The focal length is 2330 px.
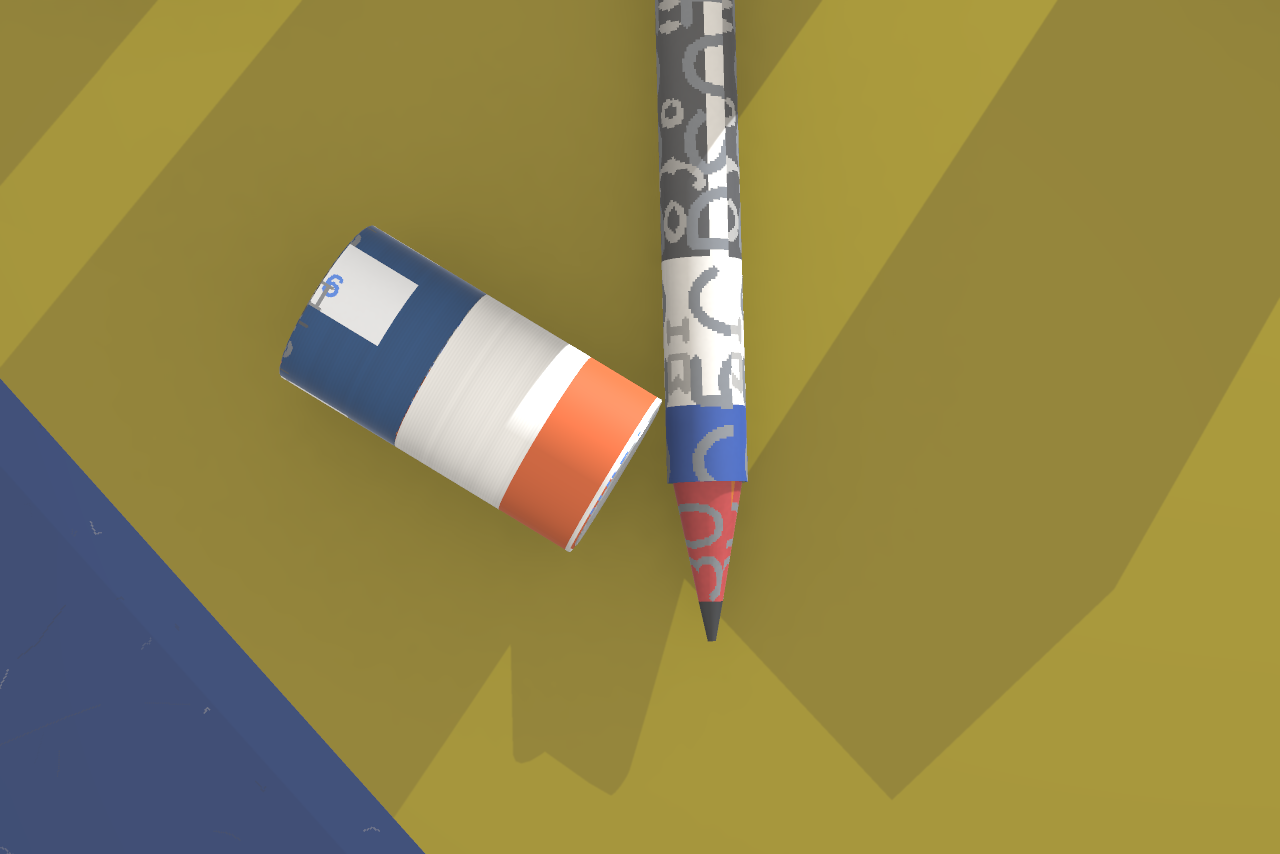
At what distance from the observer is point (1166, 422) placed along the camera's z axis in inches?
13.93

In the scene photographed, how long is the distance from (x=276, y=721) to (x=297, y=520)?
57.5 cm

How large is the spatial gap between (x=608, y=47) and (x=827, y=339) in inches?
2.20

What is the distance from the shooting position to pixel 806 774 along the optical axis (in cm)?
35.1

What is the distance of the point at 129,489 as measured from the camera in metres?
0.353

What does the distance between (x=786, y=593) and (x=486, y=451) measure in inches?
2.13

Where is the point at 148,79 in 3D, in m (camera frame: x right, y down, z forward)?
(-0.075, -0.053, 0.357)

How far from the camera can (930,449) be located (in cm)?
35.4

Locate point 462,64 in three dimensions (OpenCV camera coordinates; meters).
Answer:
(-0.027, -0.056, 0.357)

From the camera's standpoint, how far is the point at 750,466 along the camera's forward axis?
1.159ft

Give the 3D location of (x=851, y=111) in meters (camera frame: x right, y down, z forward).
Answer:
(0.032, -0.048, 0.357)

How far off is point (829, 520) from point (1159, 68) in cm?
8.6

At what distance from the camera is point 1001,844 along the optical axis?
35.0 cm

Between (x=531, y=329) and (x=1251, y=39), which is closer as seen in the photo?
(x=531, y=329)

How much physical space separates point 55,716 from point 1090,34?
2.138 ft

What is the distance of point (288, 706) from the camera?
0.911m

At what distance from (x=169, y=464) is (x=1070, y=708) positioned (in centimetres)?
14.1

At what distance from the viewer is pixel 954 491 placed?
35.3 centimetres

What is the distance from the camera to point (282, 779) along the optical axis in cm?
91.0
